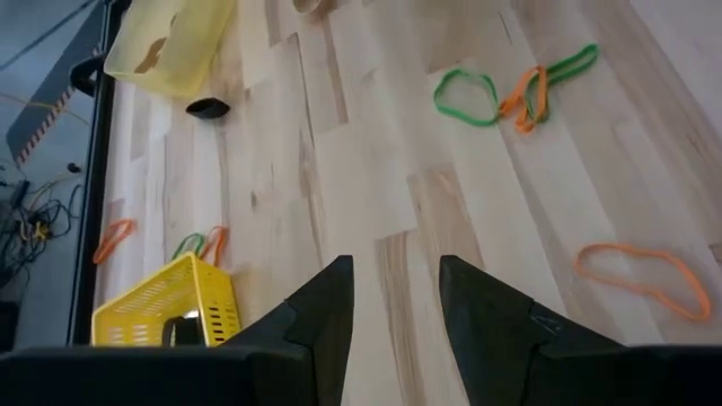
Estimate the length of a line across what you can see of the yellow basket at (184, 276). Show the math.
Physical span ≈ 12.5 cm
Edge pixels: (115, 299), (234, 299)
Apparent span = 234 − 115 = 119 px
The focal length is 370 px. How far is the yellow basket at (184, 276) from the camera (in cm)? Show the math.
Distance from the camera = focal length × physical span / apparent span = 370 × 12.5 / 119 = 38.9 cm
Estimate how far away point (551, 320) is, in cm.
6.7
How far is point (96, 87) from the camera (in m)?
0.599
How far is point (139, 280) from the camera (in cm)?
44.9
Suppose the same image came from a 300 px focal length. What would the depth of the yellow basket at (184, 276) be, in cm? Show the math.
Distance from the camera = focal length × physical span / apparent span = 300 × 12.5 / 119 = 31.5 cm
